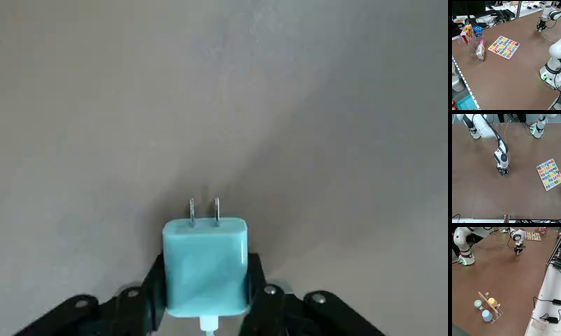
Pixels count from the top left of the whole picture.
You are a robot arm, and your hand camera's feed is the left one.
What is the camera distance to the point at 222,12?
0.473 feet

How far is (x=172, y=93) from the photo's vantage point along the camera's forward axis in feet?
0.486

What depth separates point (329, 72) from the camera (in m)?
0.149

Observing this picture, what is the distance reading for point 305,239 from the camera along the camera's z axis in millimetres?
160

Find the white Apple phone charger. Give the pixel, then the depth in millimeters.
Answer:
[205,263], 127 millimeters

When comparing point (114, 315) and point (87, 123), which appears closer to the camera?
point (114, 315)

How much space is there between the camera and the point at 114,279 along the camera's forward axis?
0.159 metres

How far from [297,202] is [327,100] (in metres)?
0.060

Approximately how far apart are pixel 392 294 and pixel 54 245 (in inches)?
8.08

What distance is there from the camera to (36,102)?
0.147 meters

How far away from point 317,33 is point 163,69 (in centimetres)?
8.6

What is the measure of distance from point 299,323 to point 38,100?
0.166 m

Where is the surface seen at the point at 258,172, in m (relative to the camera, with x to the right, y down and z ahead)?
(0.019, 0.001, 0.154)

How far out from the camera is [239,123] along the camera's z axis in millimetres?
151

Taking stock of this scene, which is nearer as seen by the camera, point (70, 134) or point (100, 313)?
point (100, 313)

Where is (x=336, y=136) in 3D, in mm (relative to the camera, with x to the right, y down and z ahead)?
(63, -19, 153)

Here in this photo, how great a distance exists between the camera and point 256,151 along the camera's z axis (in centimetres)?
15.3
